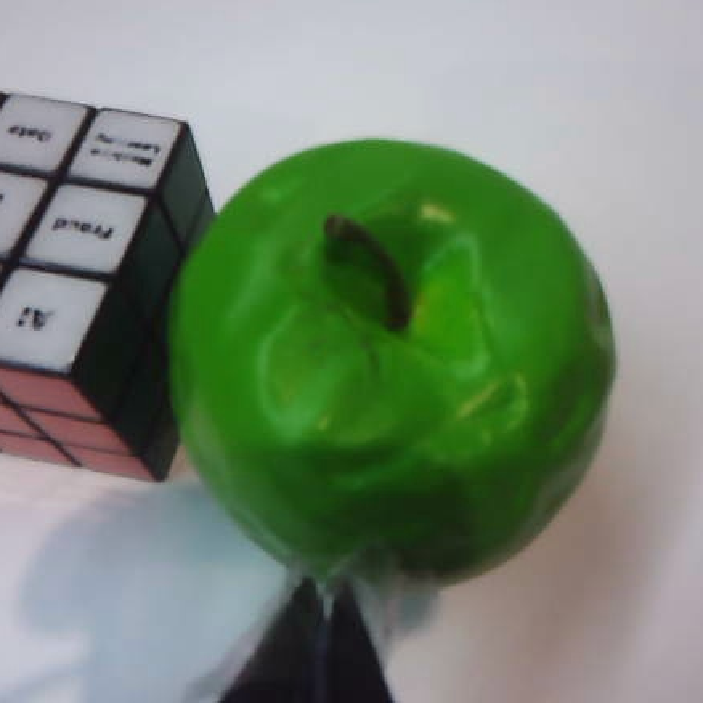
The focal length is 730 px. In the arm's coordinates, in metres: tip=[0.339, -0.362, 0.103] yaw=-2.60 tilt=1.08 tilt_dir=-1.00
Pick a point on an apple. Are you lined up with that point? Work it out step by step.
Apple: pixel (395, 357)
Spot straight below the gripper: (358, 677)
Offset right in the picture ≈ 0.009 m
Offset up in the picture ≈ 0.033 m
Picture right, in the arm's axes = (cos(yaw), sin(yaw)) = (cos(-2.60), sin(-2.60)) = (-0.857, -0.516)
Picture up, in the arm's axes = (-sin(yaw), cos(yaw)) = (0.516, -0.857)
Move = offset right × picture right + offset up × picture up = 0.009 × (-0.857, -0.516) + 0.033 × (0.516, -0.857) = (0.009, -0.033) m
Target = tip + move = (0.339, -0.362) + (0.009, -0.033) = (0.348, -0.395) m
Length of the move = √(0.009² + (-0.033)²) = 0.034 m
Lined up (within 0.02 m)? 0.034 ≥ 0.02, so no
